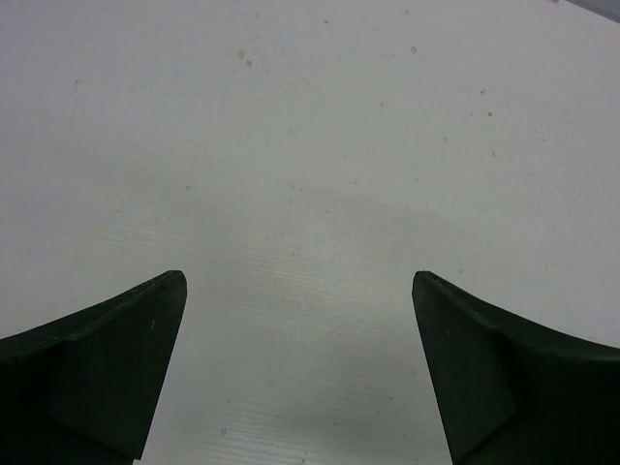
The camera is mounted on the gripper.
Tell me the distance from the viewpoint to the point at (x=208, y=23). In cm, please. 35.1 centimeters
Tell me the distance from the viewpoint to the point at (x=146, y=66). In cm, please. 32.6 centimeters
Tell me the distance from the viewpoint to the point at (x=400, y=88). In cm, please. 39.1 centimeters
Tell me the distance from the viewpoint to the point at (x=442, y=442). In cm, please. 31.9 centimeters
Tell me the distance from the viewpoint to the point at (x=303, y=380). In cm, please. 30.0 centimeters
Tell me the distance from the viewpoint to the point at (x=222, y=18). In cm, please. 35.5 centimeters
